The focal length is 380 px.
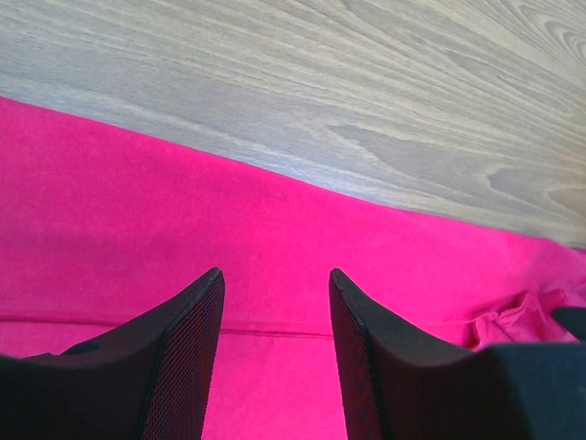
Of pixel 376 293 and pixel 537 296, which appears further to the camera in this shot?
pixel 537 296

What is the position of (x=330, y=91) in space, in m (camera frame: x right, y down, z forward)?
(0.027, -0.094, 0.280)

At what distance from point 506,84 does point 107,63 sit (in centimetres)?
35.7

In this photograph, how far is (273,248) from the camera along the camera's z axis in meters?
0.264

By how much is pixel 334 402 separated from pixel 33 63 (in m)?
0.300

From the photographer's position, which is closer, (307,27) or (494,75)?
(307,27)

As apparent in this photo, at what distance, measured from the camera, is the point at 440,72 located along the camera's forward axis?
332 mm

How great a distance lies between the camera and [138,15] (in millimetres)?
217

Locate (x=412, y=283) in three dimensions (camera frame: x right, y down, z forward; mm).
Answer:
(104, 55, 330)

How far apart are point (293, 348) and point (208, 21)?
22.7cm

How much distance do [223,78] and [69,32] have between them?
0.086 meters

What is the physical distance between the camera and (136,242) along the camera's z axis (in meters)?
0.221

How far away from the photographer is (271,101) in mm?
259

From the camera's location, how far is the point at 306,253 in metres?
0.277

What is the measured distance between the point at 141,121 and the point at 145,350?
18.2cm

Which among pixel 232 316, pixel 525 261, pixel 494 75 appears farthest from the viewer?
pixel 525 261

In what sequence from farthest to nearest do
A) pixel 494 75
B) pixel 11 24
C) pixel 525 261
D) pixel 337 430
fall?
pixel 525 261 > pixel 494 75 > pixel 337 430 > pixel 11 24

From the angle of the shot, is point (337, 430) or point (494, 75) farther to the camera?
point (494, 75)

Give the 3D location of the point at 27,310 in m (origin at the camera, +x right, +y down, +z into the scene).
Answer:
(-0.140, 0.048, 0.198)

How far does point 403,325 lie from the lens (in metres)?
0.089

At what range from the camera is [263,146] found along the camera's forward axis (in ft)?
0.848

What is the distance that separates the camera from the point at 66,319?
20.7cm

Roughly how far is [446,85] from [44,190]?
1.038 feet
